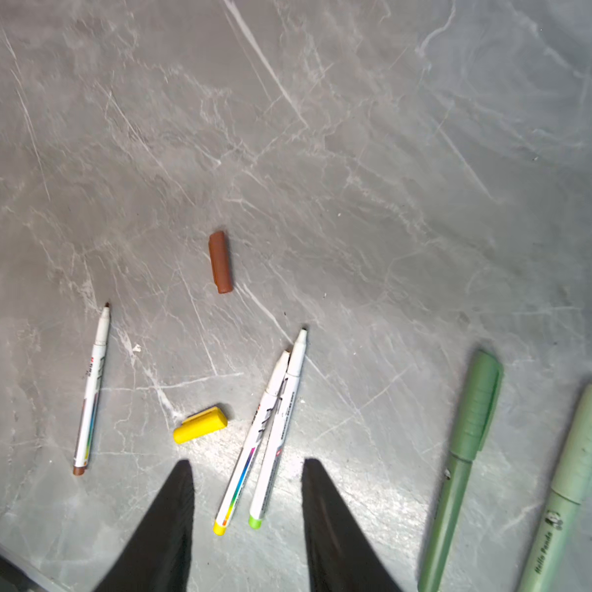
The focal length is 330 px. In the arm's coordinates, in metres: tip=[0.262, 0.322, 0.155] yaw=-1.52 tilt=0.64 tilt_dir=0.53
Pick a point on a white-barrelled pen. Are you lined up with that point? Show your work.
White-barrelled pen: pixel (92, 389)
Where the gripper would land if lowered vertically: (311, 383)
Offset right in the picture ≈ -0.174 m
Offset up in the picture ≈ -0.011 m
Picture right, in the arm's axes = (cos(yaw), sin(yaw)) = (cos(-1.52), sin(-1.52)) = (0.051, -0.999)
Picture up, in the arm's axes = (-sin(yaw), cos(yaw)) = (0.999, 0.051)
Move = offset right · picture right + offset up · picture up = -0.174 · (0.051, -0.999) + (-0.011) · (0.999, 0.051) = (-0.020, 0.173) m
New position = tip + move = (0.262, 0.322) + (-0.020, 0.173) = (0.242, 0.495) m
Length of the move = √((-0.020)² + 0.173²) = 0.174 m
Lined up (within 0.02 m)? 0.174 ≥ 0.02, so no
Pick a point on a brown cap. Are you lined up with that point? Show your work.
Brown cap: pixel (217, 239)
Where the gripper would land if lowered vertically: (311, 383)
Offset right in the picture ≈ -0.064 m
Offset up in the picture ≈ 0.096 m
Picture right, in the arm's axes = (cos(yaw), sin(yaw)) = (cos(-1.52), sin(-1.52)) = (0.051, -0.999)
Picture up, in the arm's axes = (-sin(yaw), cos(yaw)) = (0.999, 0.051)
Move = offset right · picture right + offset up · picture up = -0.064 · (0.051, -0.999) + 0.096 · (0.999, 0.051) = (0.093, 0.069) m
New position = tip + move = (0.262, 0.322) + (0.093, 0.069) = (0.355, 0.391) m
Length of the move = √(0.093² + 0.069²) = 0.116 m
Lined up (within 0.02 m)? 0.116 ≥ 0.02, so no
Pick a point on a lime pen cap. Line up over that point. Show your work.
Lime pen cap: pixel (480, 391)
Where the gripper would land if lowered vertically: (311, 383)
Offset right in the picture ≈ 0.096 m
Offset up in the picture ≈ 0.003 m
Picture right, in the arm's axes = (cos(yaw), sin(yaw)) = (cos(-1.52), sin(-1.52)) = (0.051, -0.999)
Picture up, in the arm's axes = (-sin(yaw), cos(yaw)) = (0.999, 0.051)
Move = offset right · picture right + offset up · picture up = 0.096 · (0.051, -0.999) + 0.003 · (0.999, 0.051) = (0.008, -0.096) m
New position = tip + move = (0.262, 0.322) + (0.008, -0.096) = (0.270, 0.226) m
Length of the move = √(0.008² + (-0.096)²) = 0.096 m
Lined up to begin with (within 0.02 m)? 0.096 ≥ 0.02, so no
